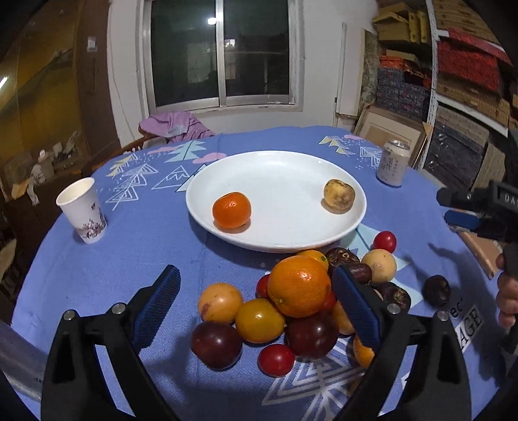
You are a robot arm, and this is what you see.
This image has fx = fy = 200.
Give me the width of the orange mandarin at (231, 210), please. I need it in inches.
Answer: about 1.8 in
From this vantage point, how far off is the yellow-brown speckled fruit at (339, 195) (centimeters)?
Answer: about 24.5 cm
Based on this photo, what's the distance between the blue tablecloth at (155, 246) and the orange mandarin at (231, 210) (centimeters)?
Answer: about 11.4 cm
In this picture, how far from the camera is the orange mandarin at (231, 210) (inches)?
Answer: about 8.6 in
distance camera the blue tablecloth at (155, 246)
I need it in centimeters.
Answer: about 23.1 cm
